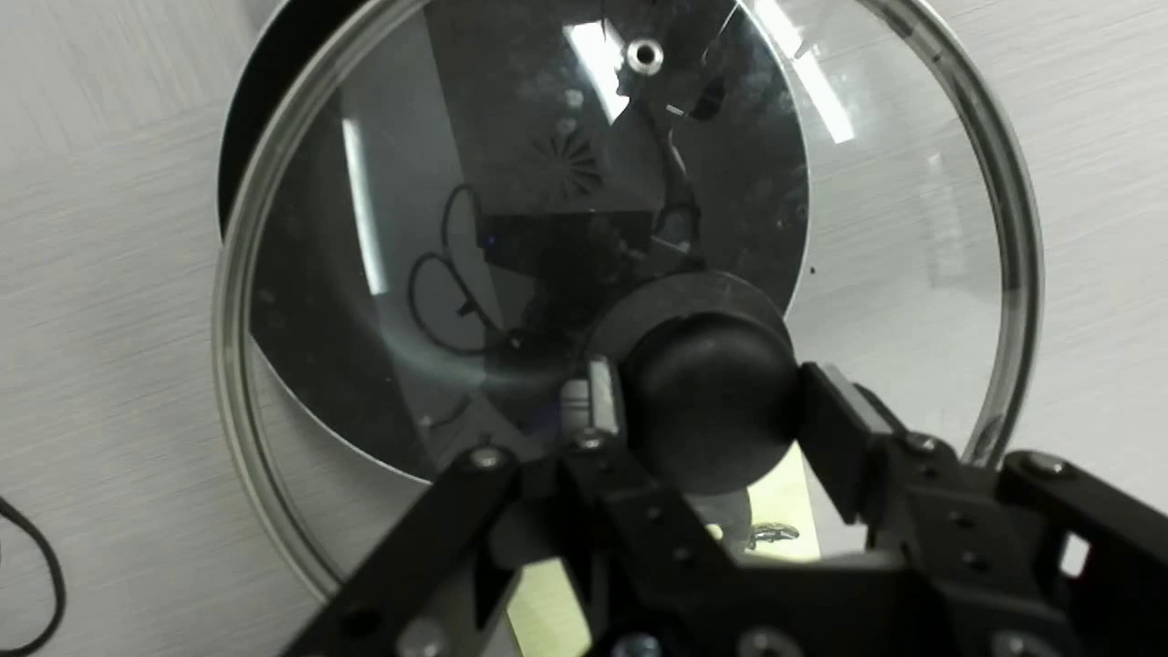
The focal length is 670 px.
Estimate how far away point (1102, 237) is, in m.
0.425
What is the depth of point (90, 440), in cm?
38.0
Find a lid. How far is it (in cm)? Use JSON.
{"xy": [516, 156], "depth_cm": 19.0}
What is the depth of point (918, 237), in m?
0.409
